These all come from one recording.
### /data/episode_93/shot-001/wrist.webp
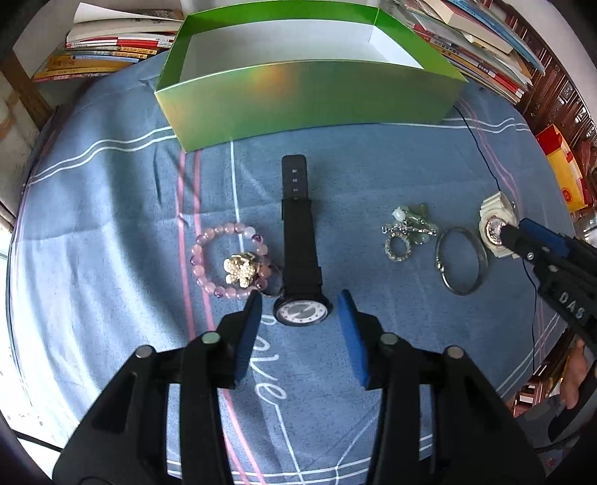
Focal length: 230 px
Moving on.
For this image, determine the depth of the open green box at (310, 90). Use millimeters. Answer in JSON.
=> {"estimate_mm": 144}
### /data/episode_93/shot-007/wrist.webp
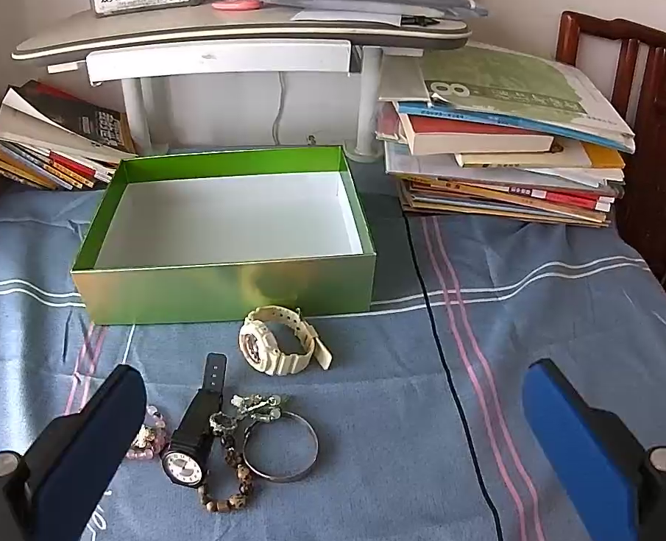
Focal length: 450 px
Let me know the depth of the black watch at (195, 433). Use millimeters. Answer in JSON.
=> {"estimate_mm": 299}
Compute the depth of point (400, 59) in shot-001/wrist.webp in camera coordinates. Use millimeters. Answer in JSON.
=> {"estimate_mm": 216}
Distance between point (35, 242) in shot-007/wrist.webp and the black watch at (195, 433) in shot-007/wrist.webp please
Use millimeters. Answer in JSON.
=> {"estimate_mm": 362}
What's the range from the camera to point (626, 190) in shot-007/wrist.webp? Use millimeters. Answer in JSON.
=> {"estimate_mm": 759}
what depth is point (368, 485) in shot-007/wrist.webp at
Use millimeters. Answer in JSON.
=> {"estimate_mm": 305}
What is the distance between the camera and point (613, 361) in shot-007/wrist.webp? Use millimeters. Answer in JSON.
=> {"estimate_mm": 380}
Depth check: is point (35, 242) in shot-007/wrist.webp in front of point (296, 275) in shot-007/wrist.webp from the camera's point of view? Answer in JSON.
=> {"estimate": false}
